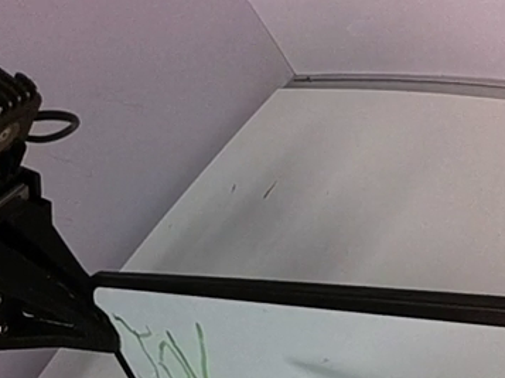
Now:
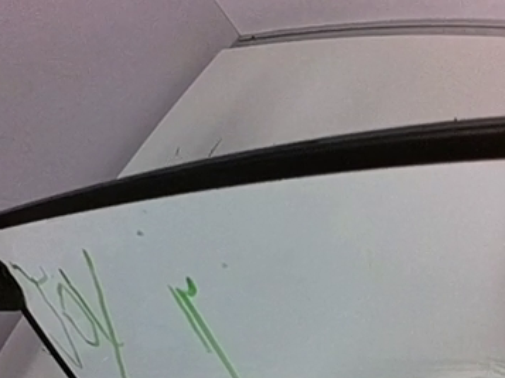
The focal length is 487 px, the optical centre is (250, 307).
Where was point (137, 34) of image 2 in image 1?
[199, 69]
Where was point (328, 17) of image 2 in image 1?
[382, 67]
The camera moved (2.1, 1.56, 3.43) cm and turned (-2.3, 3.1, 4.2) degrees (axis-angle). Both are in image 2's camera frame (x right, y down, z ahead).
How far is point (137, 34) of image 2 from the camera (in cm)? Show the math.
Same point in image 1: (199, 69)
Lens distortion: too large to triangulate
Depth: about 57.4 cm
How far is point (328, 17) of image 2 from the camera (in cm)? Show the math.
Same point in image 1: (382, 67)
Lens distortion: too large to triangulate
Depth: about 54.2 cm
